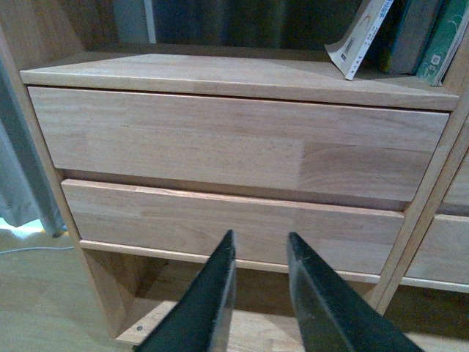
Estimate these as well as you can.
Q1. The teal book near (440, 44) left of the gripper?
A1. no

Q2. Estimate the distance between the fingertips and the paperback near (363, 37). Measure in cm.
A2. I estimate 37.2cm.

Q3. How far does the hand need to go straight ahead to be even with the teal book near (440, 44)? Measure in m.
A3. Looks like 0.326m.

